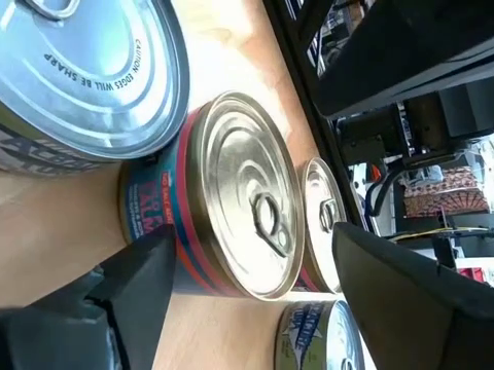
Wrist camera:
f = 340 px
Question: From the wrist cam's point of view, where is the tin @ 216,188 relative to the gripper's aim, horizontally and vertically?
Answer: Shift it 1.2 cm to the left and 1.4 cm up.

Question: Looking down the gripper's axis, how far ahead of the tips is the tin @ 216,188?
Answer: About 1.0 cm along the axis.

